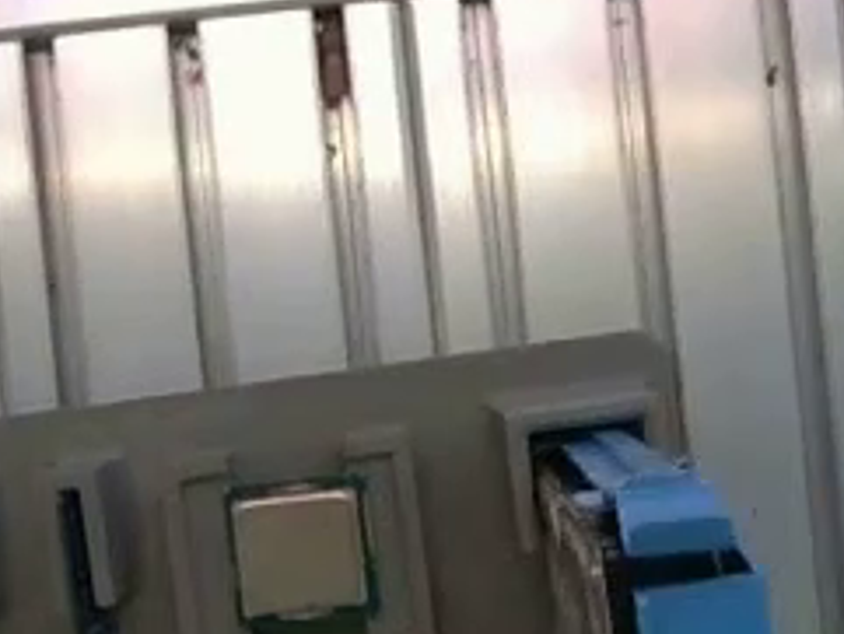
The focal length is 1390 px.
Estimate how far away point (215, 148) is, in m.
0.377
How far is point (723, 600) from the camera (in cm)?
21.5
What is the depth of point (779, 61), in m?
0.382
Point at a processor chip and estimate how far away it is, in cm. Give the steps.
Location: (306, 551)
Edge pixels: (293, 489), (307, 621)
Apparent size = sqrt((307 - 293)^2 + (621 - 489)^2) = 133 px
Actual size ≈ 3.4 cm
Depth = focal length * actual size / apparent size = 1390 * 3.4 / 133 = 35.5 cm
